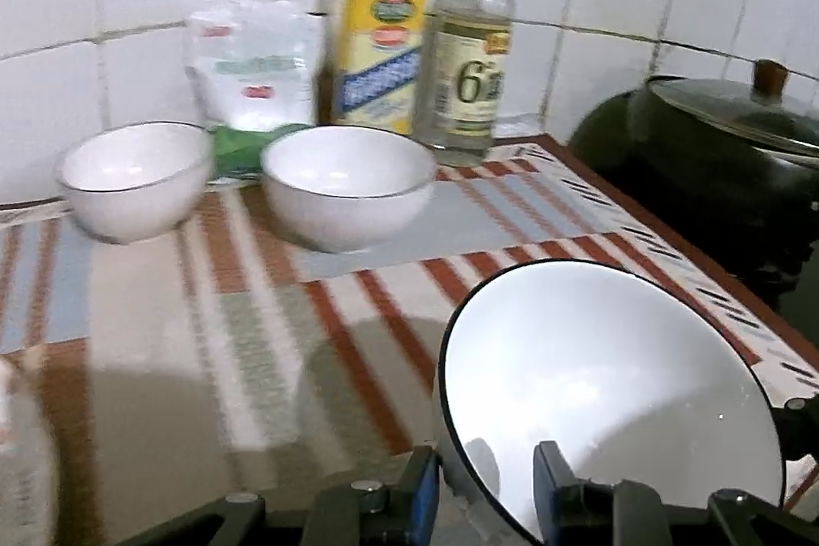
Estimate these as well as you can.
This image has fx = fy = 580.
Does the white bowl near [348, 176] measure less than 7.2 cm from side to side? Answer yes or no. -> no
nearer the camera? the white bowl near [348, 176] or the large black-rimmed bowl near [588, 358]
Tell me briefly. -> The large black-rimmed bowl, it seems.
